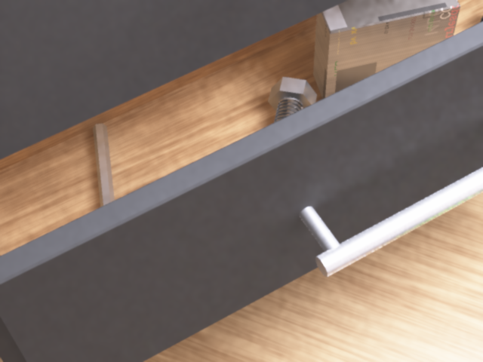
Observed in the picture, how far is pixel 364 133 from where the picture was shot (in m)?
0.43

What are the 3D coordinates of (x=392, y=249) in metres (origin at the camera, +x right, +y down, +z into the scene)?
(0.118, 0.053, 0.723)

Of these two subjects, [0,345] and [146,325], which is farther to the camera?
[0,345]

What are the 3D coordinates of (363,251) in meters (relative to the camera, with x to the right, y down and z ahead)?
(0.059, 0.034, 0.446)

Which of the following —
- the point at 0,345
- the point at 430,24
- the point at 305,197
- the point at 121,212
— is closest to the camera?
the point at 121,212

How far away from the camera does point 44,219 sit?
54.5 centimetres

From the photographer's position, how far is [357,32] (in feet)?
1.75

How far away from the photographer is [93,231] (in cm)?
37.9

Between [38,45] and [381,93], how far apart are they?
0.16 metres

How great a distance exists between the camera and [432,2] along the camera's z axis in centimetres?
54.0

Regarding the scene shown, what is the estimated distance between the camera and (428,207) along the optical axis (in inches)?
17.95

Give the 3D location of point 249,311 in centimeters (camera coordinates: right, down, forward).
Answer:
(0.6, 9.8, 69.8)

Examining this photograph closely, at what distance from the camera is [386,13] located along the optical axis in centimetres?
53.6

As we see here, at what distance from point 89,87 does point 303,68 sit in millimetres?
252

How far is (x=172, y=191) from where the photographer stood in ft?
1.28

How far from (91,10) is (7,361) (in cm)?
34.7

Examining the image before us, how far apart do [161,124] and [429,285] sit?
257 mm

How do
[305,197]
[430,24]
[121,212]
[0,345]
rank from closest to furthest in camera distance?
[121,212] < [305,197] < [430,24] < [0,345]

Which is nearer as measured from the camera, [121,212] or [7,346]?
[121,212]

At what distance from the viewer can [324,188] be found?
0.46 meters

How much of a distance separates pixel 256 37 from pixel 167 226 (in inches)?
3.60

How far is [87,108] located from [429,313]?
392 millimetres
